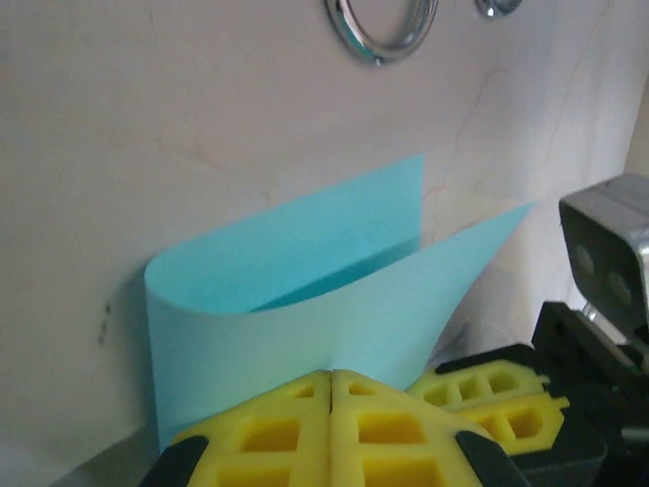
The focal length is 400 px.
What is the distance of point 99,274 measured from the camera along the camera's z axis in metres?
0.07

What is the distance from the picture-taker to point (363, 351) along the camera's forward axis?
0.11 metres

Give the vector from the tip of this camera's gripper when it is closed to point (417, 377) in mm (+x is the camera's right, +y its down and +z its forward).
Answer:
(34, 17, 59)

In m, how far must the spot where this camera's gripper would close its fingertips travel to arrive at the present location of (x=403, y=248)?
0.06

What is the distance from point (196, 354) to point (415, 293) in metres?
0.07

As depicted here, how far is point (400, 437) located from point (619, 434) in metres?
0.09

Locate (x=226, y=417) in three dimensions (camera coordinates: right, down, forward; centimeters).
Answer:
(-1.7, 3.1, 7.0)

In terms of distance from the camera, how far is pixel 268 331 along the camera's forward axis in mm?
80

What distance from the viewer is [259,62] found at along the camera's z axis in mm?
77

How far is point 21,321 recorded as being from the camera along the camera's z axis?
5.8 centimetres

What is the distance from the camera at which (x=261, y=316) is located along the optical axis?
0.08 metres

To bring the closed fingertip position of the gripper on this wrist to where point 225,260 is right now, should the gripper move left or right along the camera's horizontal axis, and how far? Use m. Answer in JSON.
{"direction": "left", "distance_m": 0.022}

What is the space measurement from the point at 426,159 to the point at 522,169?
0.10 meters

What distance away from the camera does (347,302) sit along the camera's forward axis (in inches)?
3.91

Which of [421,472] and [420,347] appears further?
[420,347]

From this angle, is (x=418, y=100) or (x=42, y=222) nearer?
(x=42, y=222)

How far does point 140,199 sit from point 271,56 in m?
0.04

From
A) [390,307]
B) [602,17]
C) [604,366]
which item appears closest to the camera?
[390,307]

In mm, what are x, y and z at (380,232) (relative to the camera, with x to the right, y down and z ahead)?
(17, -3, 121)

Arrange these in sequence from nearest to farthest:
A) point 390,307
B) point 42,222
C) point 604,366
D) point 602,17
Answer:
point 42,222 → point 390,307 → point 604,366 → point 602,17

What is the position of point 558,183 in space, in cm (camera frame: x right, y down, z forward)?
(15.4, -4.0, 26.2)

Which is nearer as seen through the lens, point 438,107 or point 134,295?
point 134,295

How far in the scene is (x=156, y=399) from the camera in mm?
75

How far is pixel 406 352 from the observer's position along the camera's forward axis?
137 mm

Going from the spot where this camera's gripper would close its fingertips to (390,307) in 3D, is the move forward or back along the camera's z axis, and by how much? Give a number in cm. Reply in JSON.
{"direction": "forward", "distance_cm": 2.4}

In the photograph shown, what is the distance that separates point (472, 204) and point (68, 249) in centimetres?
14.7

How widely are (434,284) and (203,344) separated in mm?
84
